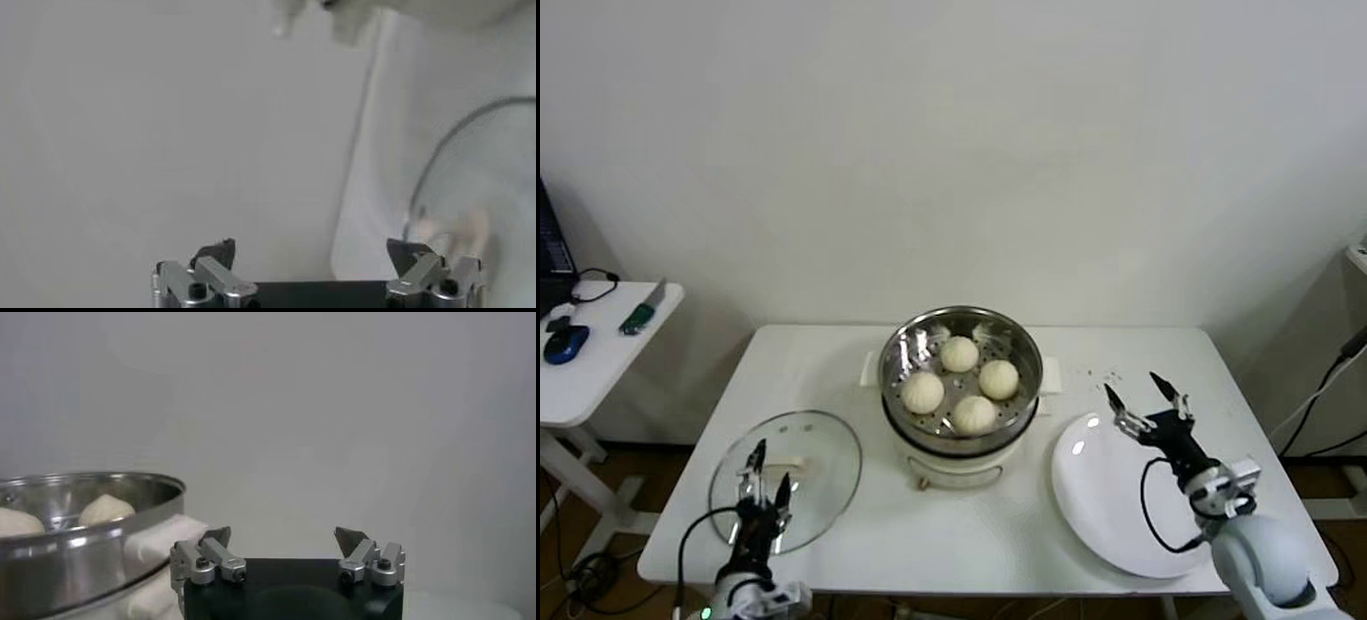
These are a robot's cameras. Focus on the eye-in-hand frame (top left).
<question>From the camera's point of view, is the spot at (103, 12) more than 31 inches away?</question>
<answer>Nope</answer>
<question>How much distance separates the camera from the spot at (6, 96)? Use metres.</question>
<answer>0.636 metres</answer>
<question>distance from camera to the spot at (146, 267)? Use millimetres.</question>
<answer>732 millimetres</answer>
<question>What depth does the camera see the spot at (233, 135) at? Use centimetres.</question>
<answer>67.6 centimetres</answer>
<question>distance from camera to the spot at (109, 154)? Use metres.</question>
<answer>0.673 metres</answer>
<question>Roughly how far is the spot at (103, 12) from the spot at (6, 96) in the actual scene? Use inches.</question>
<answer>8.3 inches</answer>
